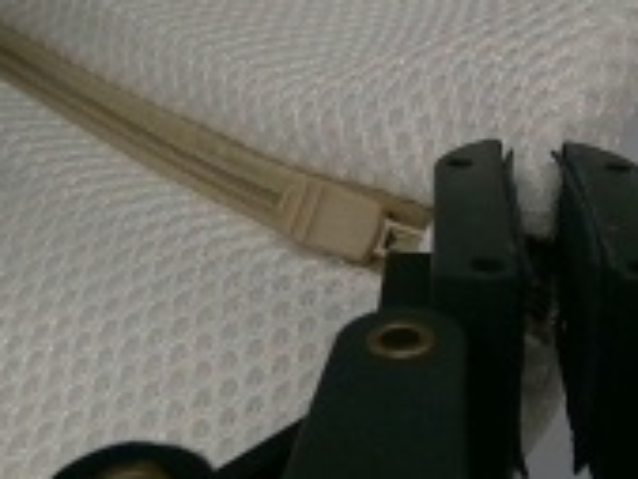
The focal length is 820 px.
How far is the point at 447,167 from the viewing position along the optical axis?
0.097m

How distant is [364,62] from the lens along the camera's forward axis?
142 mm

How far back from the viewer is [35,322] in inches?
4.86

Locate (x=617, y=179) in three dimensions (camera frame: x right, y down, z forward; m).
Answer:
(0.034, -0.007, 0.089)

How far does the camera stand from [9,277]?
0.435 ft

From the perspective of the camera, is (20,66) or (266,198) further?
(20,66)

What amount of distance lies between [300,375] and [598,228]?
0.138 ft

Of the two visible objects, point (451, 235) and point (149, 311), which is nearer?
point (451, 235)

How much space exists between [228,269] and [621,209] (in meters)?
0.059

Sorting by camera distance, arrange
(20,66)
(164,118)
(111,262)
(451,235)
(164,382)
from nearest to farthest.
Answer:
(451,235)
(164,382)
(111,262)
(164,118)
(20,66)

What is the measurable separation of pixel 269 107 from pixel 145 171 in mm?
26

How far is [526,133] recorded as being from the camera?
10.8cm

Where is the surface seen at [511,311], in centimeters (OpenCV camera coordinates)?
(1.8, 0.7, 7.5)

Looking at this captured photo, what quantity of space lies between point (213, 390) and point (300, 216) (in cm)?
2.8

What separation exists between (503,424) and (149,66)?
4.57 inches

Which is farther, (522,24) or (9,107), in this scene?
(9,107)

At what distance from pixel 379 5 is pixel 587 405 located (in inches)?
4.35

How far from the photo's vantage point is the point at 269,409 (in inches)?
4.03

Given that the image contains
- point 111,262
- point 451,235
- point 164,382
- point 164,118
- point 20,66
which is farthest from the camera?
point 20,66

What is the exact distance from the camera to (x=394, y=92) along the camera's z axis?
0.125 meters

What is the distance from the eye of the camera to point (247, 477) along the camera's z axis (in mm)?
65

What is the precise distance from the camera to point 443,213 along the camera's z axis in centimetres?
8.7

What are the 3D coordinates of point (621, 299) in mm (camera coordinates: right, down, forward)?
(27, 6, 72)
